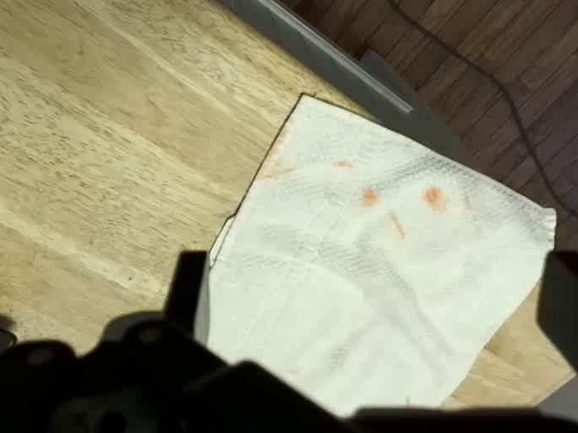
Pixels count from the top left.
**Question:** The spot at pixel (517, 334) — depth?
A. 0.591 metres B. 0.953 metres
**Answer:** A. 0.591 metres

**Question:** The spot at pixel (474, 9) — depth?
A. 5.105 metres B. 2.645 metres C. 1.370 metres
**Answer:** C. 1.370 metres

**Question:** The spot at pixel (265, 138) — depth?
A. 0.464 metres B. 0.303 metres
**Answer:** A. 0.464 metres

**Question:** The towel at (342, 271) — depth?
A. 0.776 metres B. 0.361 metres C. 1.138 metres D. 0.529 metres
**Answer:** D. 0.529 metres

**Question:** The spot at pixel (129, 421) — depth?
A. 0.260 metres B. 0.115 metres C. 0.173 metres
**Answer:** B. 0.115 metres

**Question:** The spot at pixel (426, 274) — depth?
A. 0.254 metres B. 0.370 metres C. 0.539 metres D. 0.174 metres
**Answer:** C. 0.539 metres

